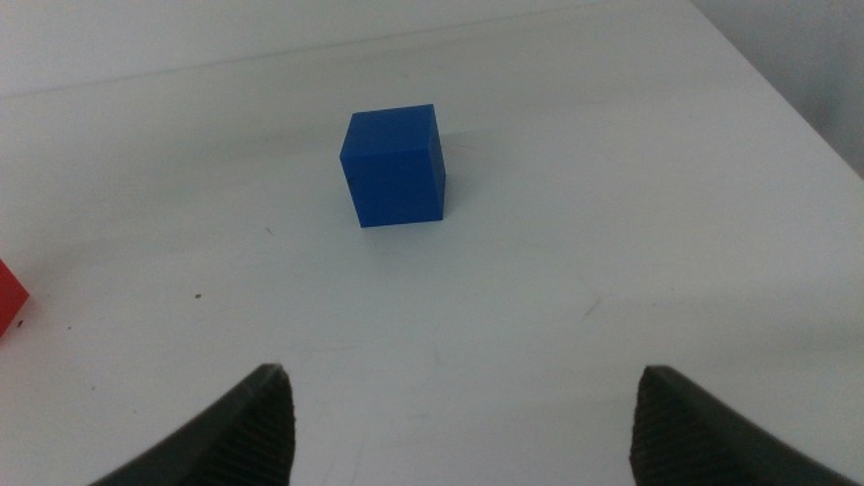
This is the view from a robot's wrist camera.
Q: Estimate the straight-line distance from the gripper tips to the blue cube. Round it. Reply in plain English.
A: Distance is 23 cm.
